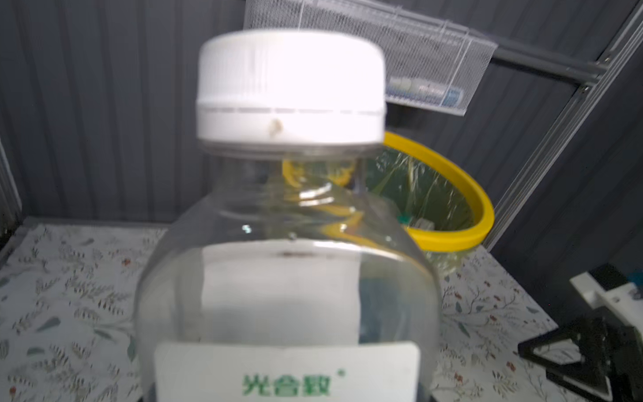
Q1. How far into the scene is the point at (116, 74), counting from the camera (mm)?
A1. 466 mm.

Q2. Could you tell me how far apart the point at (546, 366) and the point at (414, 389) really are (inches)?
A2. 15.8 in.

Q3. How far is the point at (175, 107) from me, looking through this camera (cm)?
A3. 52.2 cm.

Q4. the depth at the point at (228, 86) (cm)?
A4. 5.5 cm.

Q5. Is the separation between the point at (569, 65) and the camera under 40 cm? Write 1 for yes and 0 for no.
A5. 0

